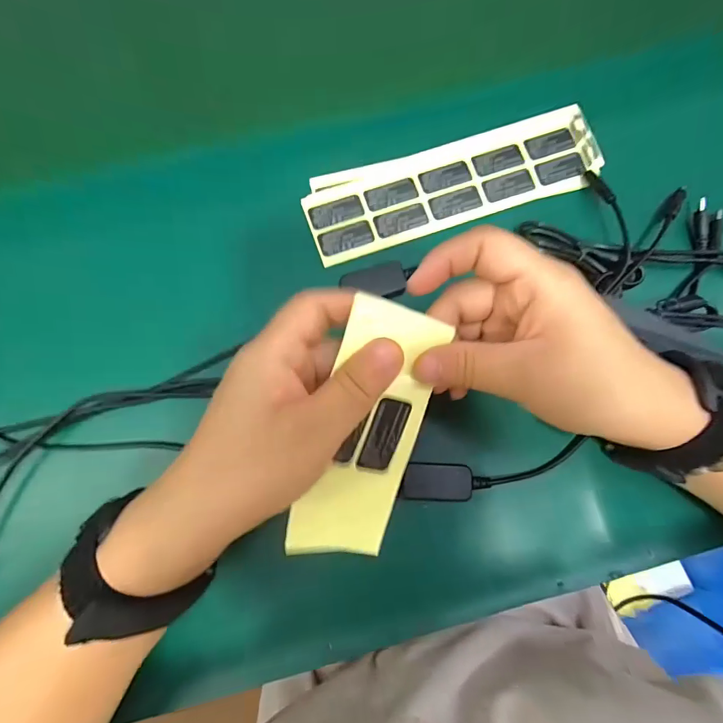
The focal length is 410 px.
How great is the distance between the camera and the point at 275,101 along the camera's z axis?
2.500 feet

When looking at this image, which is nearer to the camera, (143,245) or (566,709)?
(566,709)

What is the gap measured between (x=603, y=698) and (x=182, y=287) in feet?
2.522

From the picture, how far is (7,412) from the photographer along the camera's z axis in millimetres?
492

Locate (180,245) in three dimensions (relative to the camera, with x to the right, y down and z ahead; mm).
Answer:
(-326, -208, 743)

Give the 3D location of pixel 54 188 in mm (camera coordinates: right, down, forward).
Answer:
(-427, -241, 576)

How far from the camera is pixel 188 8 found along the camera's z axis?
66.3cm

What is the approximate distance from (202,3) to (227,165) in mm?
237

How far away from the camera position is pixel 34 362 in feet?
1.757

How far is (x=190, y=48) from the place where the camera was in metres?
0.685

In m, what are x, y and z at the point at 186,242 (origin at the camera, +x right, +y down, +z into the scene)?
(-0.319, -0.217, 0.753)

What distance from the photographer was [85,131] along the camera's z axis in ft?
1.992

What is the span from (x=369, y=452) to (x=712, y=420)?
144 mm

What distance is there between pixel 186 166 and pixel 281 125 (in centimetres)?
19.4

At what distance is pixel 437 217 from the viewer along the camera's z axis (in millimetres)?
290

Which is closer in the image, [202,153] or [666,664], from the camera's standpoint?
[202,153]

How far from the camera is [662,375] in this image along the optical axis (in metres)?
0.175

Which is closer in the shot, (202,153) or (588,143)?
(588,143)

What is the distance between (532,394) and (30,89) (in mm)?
728

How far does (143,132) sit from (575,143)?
66.8cm

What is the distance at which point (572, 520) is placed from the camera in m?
0.265

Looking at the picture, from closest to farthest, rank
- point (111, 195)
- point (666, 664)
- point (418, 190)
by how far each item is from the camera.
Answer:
point (418, 190) → point (111, 195) → point (666, 664)

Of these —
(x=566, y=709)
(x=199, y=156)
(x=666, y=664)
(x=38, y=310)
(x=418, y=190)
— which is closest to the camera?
(x=566, y=709)
